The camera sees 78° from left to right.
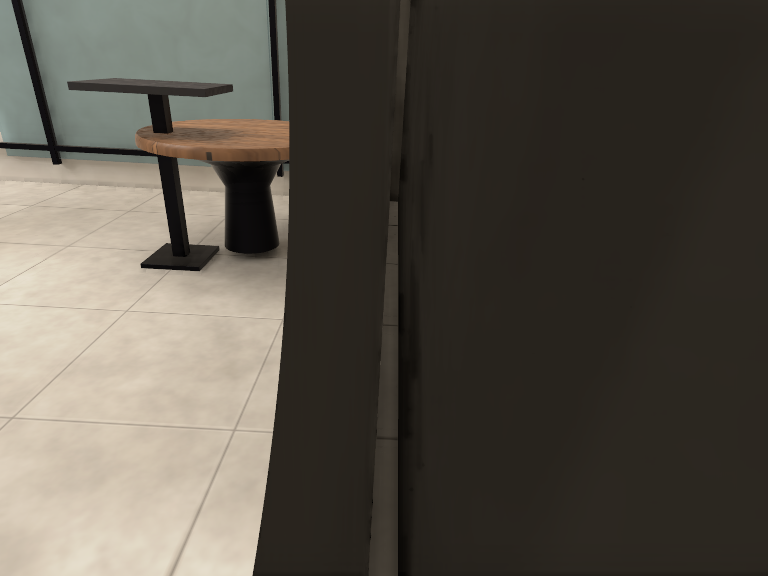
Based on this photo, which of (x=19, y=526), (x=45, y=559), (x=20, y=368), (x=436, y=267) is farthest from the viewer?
(x=20, y=368)

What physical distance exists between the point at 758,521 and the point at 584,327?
9.1cm

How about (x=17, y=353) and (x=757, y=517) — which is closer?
(x=757, y=517)

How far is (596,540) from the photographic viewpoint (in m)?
0.161

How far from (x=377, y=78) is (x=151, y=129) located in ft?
10.299

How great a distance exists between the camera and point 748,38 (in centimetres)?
10.3

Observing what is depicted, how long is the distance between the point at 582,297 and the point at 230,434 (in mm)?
1705

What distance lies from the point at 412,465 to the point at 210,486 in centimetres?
82.1

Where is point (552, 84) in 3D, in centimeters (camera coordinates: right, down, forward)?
(8.2, -9.9, 23.1)

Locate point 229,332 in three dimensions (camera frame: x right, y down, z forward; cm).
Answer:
(-74.5, 21.4, 228.9)

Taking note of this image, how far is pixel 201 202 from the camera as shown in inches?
164.46

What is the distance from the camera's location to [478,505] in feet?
1.128

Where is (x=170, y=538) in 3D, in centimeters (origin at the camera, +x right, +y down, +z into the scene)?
(-59.3, 69.6, 131.9)

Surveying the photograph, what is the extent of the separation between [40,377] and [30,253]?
1.508 metres

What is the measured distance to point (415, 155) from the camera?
157.7 centimetres

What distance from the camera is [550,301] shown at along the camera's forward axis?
0.218m

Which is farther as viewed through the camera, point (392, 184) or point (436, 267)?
point (392, 184)

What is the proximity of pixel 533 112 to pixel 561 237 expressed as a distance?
0.091 meters

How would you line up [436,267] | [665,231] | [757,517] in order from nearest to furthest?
[757,517], [665,231], [436,267]

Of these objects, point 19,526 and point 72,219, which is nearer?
point 19,526

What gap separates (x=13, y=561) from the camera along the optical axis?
1.240 m

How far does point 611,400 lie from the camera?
15.5cm

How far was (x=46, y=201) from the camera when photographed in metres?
3.992
